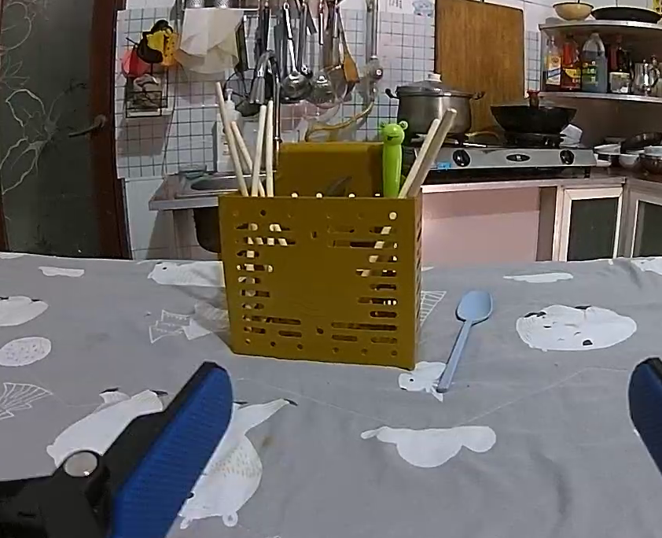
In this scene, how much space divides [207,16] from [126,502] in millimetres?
1596

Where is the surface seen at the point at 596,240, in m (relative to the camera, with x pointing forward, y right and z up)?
(1.509, 0.919, 0.088)

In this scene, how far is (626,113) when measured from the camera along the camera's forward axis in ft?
6.254

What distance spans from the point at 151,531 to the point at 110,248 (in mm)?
1793

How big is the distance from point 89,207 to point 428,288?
152.9 cm

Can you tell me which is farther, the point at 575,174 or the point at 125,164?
the point at 125,164

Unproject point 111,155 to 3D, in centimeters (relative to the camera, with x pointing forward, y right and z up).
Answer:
(158.3, -80.5, 37.8)

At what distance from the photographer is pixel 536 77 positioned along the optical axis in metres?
1.891

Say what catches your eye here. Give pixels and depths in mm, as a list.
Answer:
- green frog-topped utensil [391, 160]: 394 mm
- table [582, 411]: 277 mm
- yellow perforated utensil holder [322, 279]: 362 mm
- light blue spoon [463, 336]: 401 mm

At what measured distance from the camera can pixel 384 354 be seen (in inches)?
14.41

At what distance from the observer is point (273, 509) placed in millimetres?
226

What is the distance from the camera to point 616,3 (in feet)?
6.198

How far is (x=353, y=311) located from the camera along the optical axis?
14.28 inches

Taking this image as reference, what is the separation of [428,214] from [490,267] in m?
0.817

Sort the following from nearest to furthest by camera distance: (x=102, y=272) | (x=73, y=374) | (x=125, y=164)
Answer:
1. (x=73, y=374)
2. (x=102, y=272)
3. (x=125, y=164)

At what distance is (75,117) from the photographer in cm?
152.8

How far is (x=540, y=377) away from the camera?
0.324m

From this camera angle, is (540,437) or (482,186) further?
(482,186)
